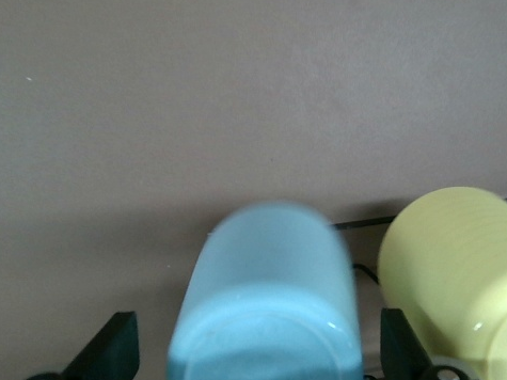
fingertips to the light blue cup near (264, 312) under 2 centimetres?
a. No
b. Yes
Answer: a
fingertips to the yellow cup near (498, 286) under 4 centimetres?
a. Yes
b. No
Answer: b
